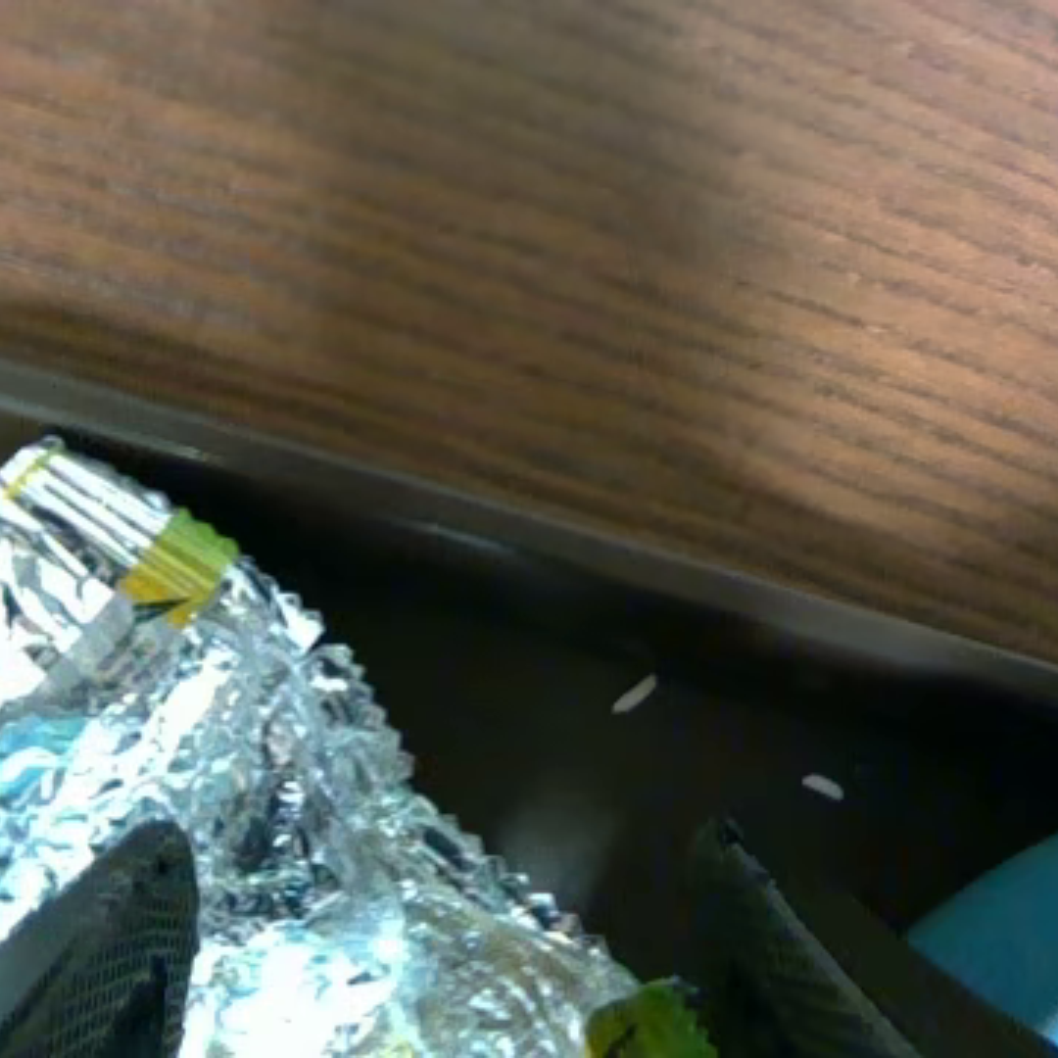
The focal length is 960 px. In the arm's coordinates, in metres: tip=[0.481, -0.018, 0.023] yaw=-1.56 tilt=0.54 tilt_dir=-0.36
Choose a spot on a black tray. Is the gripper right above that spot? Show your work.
Black tray: at (506, 615)
Going straight down, the gripper lands at: (409, 829)
Error right in the image ~ 0.014 m
Error up in the image ~ 0.024 m
Image right, in the arm's axes = (cos(yaw), sin(yaw)) = (cos(-1.56), sin(-1.56)) = (0.011, -1.000)
Image up, in the arm's axes = (-sin(yaw), cos(yaw)) = (1.000, 0.011)
Move = error right * image right + error up * image up = 0.014 * (0.011, -1.000) + 0.024 * (1.000, 0.011) = (0.024, -0.014) m
Target = tip + move = (0.481, -0.018) + (0.024, -0.014) = (0.505, -0.032) m
Distance to move = sqrt(0.024**2 + (-0.014)**2) = 0.028 m
Lined up (within 0.02 m)? 0.028 >= 0.02, so no
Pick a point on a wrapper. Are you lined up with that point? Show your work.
Wrapper: at (101, 689)
Going straight down, the gripper lands at: (409, 829)
Error right in the image ~ -0.034 m
Error up in the image ~ 0.016 m
Image right, in the arm's axes = (cos(yaw), sin(yaw)) = (cos(-1.56), sin(-1.56)) = (0.011, -1.000)
Image up, in the arm's axes = (-sin(yaw), cos(yaw)) = (1.000, 0.011)
Move = error right * image right + error up * image up = -0.034 * (0.011, -1.000) + 0.016 * (1.000, 0.011) = (0.016, 0.034) m
Target = tip + move = (0.481, -0.018) + (0.016, 0.034) = (0.497, 0.016) m
Distance to move = sqrt(0.016**2 + 0.034**2) = 0.038 m
Lined up (within 0.02 m)? 0.038 >= 0.02, so no
